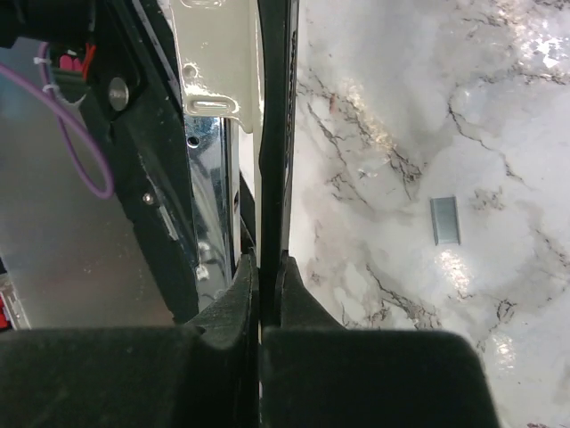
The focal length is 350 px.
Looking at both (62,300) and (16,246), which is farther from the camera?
(16,246)

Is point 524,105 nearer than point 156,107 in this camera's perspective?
Yes

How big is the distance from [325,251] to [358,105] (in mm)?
99

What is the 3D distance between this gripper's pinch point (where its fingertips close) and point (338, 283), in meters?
0.11

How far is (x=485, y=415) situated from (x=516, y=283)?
18.9cm

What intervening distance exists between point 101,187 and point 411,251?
0.33 m

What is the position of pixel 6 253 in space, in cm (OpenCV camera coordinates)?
(-46.8, 6.3, 57.6)

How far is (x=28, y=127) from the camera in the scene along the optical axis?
1.470ft

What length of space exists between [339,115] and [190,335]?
0.20m

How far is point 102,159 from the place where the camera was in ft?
1.21

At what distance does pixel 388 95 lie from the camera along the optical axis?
202 millimetres

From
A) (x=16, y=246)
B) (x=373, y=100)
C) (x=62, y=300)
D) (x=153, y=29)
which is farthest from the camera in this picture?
(x=16, y=246)

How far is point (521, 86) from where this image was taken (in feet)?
0.55

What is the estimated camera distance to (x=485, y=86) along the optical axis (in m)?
0.18

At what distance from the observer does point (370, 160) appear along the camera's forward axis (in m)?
0.22

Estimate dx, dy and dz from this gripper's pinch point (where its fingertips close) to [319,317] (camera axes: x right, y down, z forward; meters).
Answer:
(0.013, 0.004, -0.068)

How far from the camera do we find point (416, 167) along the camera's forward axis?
202 millimetres

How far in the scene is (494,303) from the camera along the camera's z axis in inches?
7.57

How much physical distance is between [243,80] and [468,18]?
144mm

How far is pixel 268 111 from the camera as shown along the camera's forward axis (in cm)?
9.3

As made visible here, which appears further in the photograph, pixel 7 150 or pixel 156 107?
pixel 7 150

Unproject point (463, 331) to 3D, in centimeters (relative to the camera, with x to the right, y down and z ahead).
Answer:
(10.4, 6.8, 20.4)

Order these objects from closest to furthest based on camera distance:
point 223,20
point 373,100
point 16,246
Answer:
1. point 223,20
2. point 373,100
3. point 16,246

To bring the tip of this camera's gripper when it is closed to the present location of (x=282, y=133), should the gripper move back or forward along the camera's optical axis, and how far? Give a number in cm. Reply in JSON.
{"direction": "back", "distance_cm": 5.3}

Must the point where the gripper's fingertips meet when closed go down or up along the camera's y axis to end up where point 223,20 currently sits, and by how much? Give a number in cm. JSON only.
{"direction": "up", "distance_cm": 7.0}

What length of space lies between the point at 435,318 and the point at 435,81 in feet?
0.45

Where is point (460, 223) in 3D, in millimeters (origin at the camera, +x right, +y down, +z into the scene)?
(97, 4, 194)
